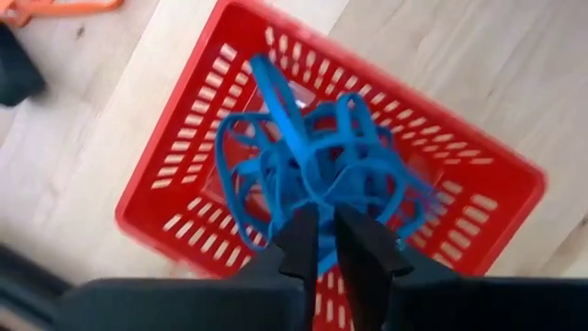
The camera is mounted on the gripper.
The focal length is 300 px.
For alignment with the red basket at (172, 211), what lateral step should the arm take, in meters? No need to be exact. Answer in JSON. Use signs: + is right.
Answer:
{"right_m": -0.07}
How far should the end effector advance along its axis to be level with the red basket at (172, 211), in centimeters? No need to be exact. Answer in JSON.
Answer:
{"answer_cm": 4}
